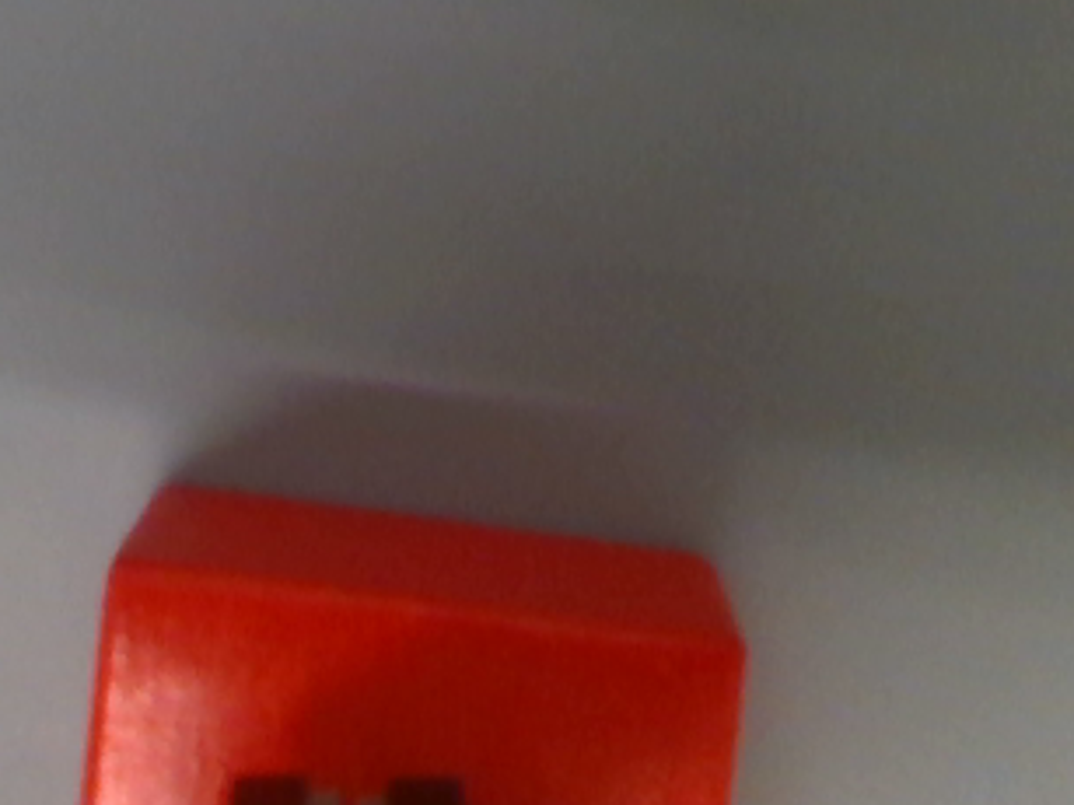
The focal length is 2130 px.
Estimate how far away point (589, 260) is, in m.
0.163
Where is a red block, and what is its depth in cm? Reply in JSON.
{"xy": [411, 663], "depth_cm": 14.6}
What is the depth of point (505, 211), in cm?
16.3
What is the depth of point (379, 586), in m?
0.149
